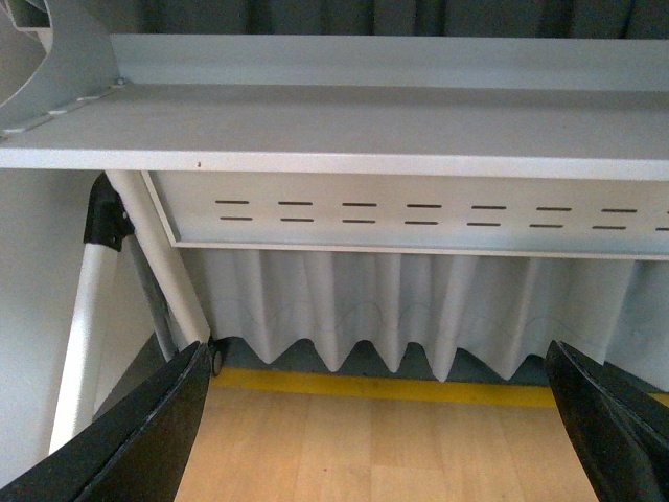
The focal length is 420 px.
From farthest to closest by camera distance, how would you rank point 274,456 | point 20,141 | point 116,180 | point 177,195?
point 274,456, point 177,195, point 116,180, point 20,141

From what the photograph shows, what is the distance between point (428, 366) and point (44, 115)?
678mm

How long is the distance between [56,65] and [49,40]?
0.90 inches

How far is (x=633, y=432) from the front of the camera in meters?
0.07

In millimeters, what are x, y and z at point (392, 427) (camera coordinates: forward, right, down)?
(717, 100, 293)

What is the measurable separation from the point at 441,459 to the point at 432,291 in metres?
0.28

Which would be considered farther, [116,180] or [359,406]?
[359,406]

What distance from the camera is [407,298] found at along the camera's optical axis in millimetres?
774

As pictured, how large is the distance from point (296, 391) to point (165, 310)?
281 millimetres

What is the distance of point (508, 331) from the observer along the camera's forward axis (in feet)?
2.36

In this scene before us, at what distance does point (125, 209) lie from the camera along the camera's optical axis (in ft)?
1.77

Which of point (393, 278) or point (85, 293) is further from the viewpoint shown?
point (393, 278)

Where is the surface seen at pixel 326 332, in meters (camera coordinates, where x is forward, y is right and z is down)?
(0.757, -0.014, 0.136)

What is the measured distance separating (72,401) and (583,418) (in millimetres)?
560

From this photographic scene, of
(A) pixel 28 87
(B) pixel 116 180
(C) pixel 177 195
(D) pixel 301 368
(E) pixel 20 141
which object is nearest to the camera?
(E) pixel 20 141

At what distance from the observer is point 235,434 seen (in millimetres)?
708

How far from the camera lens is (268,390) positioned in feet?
2.48

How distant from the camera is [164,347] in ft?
2.60

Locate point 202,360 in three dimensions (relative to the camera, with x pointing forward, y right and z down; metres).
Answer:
(0.095, -0.030, 0.024)

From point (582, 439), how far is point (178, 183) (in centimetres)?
55.7

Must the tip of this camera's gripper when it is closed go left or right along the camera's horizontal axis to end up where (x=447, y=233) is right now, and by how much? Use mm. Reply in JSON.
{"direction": "right", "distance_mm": 157}

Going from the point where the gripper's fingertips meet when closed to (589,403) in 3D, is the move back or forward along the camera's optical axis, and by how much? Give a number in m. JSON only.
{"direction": "back", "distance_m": 0.019}

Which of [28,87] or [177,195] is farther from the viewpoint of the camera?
[177,195]

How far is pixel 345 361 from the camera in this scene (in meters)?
0.79

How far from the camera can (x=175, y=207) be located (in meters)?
0.59

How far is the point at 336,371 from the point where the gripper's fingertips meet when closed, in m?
0.70

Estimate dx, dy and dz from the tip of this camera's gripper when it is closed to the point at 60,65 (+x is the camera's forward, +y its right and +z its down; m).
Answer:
(0.328, -0.294, -0.221)
